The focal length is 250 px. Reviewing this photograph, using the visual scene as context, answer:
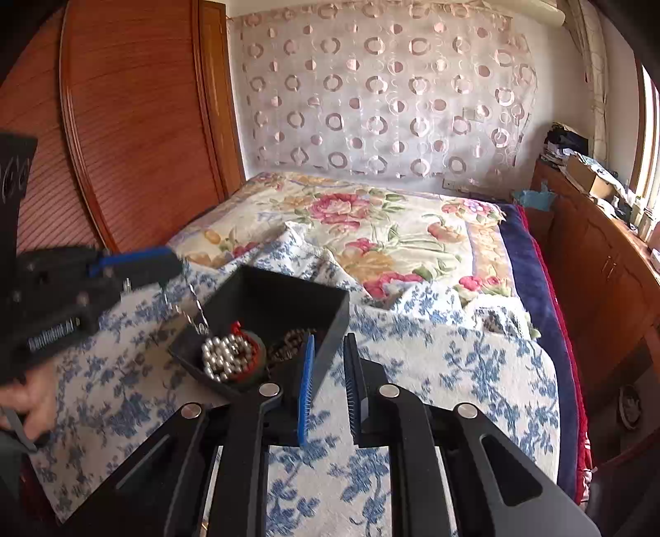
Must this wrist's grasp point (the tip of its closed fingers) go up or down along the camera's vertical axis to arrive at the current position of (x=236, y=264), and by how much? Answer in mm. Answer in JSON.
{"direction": "up", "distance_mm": 80}

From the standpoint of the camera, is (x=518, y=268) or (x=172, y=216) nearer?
(x=518, y=268)

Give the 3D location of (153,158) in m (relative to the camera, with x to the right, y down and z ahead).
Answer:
(-0.726, -0.497, 0.782)

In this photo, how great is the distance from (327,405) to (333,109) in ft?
6.486

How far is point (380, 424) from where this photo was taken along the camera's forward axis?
0.070 metres

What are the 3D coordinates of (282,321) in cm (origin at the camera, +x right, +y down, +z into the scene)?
(-5.1, 4.7, 27.2)

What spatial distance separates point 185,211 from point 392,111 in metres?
1.518

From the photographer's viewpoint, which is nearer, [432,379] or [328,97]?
[432,379]

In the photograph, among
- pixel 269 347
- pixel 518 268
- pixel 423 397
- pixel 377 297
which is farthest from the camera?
pixel 518 268

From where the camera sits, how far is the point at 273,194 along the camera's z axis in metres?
1.186

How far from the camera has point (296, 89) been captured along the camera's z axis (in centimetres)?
155.9

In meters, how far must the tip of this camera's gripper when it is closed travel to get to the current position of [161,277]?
0.109

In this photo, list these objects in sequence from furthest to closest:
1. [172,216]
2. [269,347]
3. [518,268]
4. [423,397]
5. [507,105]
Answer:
[507,105]
[172,216]
[518,268]
[269,347]
[423,397]

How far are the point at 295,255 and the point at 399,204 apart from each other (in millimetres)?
579

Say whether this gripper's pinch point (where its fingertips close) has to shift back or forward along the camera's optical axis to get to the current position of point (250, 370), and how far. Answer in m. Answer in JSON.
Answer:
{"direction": "forward", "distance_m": 0.077}

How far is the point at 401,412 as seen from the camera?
68mm

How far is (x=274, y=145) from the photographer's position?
1.942 meters

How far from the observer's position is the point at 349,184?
1261 mm

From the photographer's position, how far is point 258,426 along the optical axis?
0.202ft

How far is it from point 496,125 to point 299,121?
4.960ft

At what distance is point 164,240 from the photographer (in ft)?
3.124

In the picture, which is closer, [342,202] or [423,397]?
[423,397]

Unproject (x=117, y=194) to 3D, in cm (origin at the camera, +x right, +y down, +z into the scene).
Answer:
(-78.6, -31.3, 66.3)

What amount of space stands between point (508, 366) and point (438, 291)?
0.367m

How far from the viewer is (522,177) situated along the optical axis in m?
1.412

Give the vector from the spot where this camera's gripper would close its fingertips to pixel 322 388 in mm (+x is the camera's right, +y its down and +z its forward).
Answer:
(-7, 64, 91)

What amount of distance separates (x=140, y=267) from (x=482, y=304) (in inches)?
28.21
